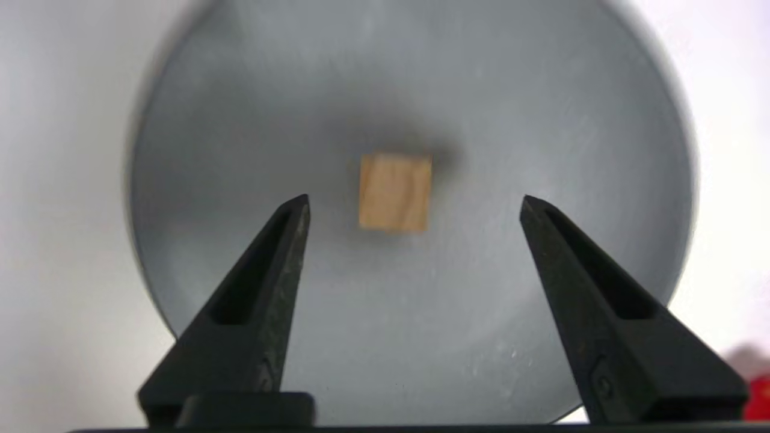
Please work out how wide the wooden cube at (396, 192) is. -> 2.9 centimeters
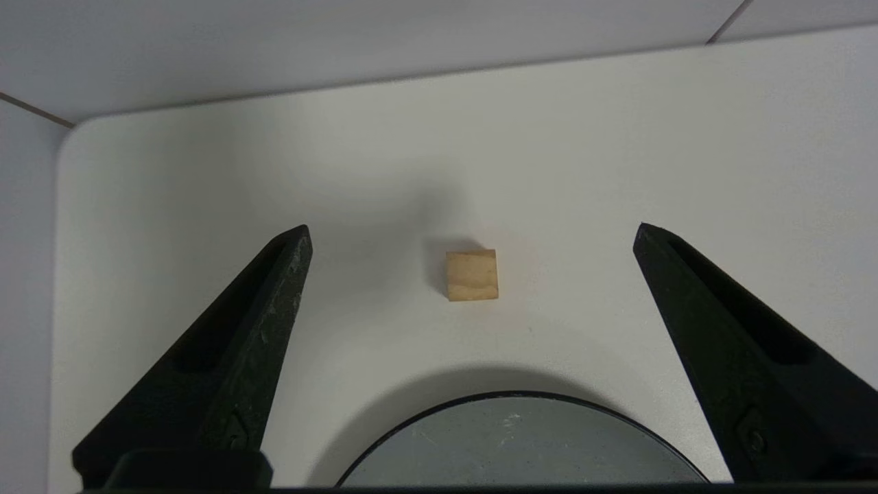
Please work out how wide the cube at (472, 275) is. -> 2.7 centimeters
